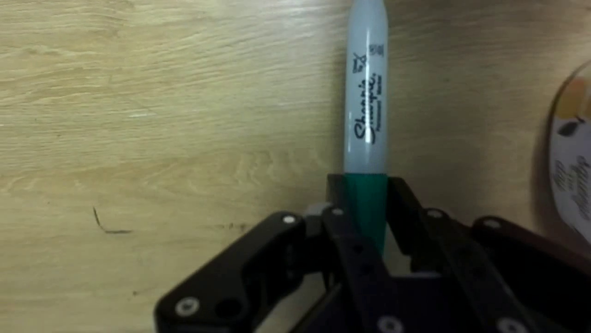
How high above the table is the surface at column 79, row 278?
0 millimetres
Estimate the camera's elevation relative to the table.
280 millimetres
